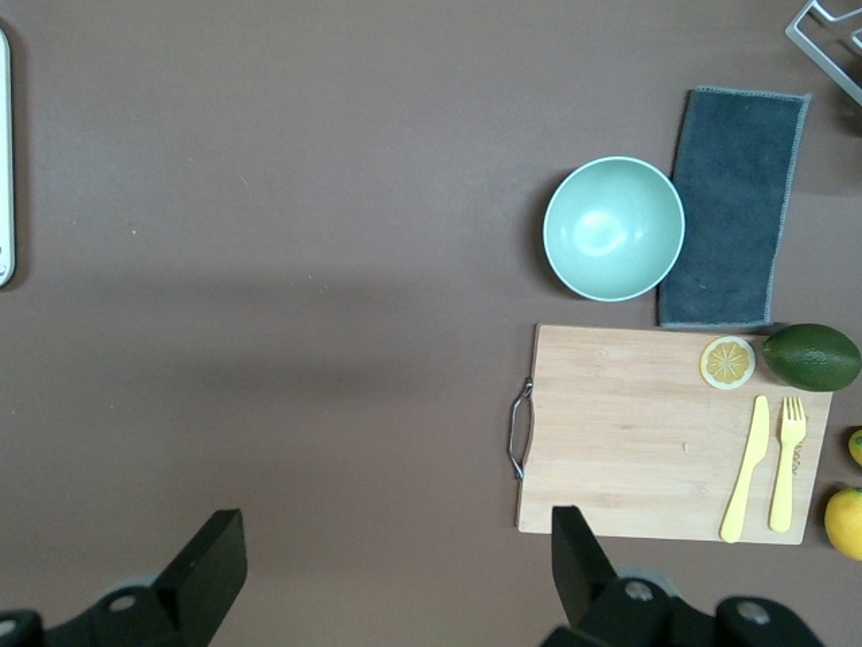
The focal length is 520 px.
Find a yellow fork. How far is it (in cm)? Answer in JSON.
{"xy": [791, 411], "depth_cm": 55.7}
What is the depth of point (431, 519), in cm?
58.8
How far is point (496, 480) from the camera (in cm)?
58.1
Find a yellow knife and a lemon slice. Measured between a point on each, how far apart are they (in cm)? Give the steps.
Yellow knife: pixel (758, 434), depth: about 56.4 cm
Lemon slice: pixel (729, 360), depth: about 54.7 cm
Difference across the image: about 9.3 cm
Depth difference = 56.4 - 54.7 = 1.7 cm
Distance = sqrt(difference across the image^2 + depth difference^2) = sqrt(9.3^2 + 1.7^2) = 9.5 cm
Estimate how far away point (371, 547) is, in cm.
59.3
